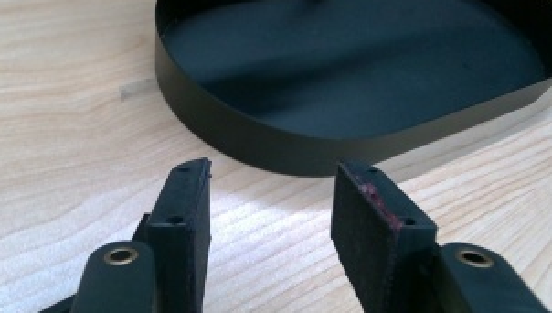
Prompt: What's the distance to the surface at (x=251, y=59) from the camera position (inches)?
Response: Around 9.2 inches.

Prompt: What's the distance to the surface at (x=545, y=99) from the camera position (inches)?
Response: Around 11.4 inches.

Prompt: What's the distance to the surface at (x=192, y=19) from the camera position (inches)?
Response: Around 9.6 inches.

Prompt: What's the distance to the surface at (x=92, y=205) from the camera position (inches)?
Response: Around 6.2 inches.

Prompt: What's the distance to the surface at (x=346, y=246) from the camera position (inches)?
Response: Around 3.8 inches.

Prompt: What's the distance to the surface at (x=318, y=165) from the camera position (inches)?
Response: Around 7.4 inches.

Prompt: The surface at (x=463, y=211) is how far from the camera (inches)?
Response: About 8.2 inches.

